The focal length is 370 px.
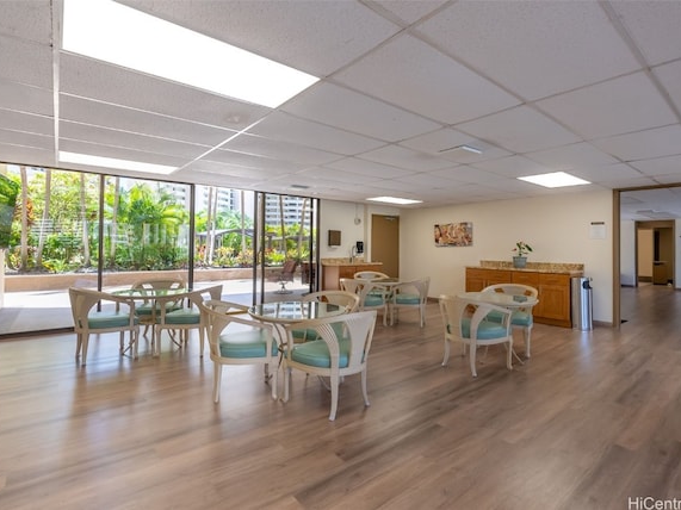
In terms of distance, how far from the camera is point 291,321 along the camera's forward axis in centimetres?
320

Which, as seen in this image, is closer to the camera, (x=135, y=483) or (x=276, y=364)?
(x=135, y=483)

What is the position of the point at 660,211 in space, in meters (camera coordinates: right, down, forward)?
(8.79, -1.20, 9.97)

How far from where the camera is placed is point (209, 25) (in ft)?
6.15

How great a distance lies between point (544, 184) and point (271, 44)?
5.40 metres

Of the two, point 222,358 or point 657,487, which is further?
point 222,358

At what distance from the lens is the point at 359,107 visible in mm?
2877

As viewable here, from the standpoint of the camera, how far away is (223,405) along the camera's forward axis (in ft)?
10.4

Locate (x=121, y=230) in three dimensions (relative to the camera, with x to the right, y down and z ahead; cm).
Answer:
(-374, -42, 630)

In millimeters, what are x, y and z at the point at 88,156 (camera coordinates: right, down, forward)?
(-3170, -1240, 4659)

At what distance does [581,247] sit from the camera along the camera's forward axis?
22.3ft

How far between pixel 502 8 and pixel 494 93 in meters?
0.96

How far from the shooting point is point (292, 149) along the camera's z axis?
13.5ft

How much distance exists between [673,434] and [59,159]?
6987 mm

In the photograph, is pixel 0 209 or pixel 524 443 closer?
pixel 524 443

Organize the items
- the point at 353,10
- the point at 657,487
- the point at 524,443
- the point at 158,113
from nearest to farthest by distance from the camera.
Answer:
the point at 353,10 → the point at 657,487 → the point at 524,443 → the point at 158,113

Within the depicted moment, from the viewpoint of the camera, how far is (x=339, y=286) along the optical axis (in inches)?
321

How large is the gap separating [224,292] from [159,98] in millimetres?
6342

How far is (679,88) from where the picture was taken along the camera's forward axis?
2.43 m

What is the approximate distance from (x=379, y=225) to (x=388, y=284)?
3.73 m

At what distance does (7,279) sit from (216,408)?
5114mm

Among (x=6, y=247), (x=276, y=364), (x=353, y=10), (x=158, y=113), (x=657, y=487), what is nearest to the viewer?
(x=353, y=10)

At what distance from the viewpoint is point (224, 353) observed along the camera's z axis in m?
3.24
